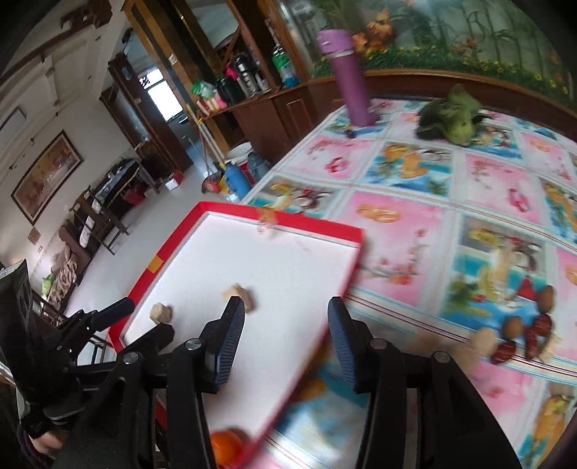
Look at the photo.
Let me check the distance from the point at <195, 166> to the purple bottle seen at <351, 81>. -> 11 feet.
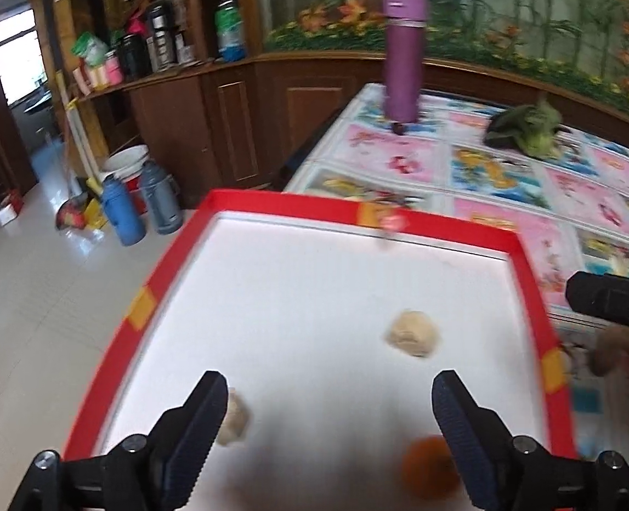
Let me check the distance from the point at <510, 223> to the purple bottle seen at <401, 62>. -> 1 foot.
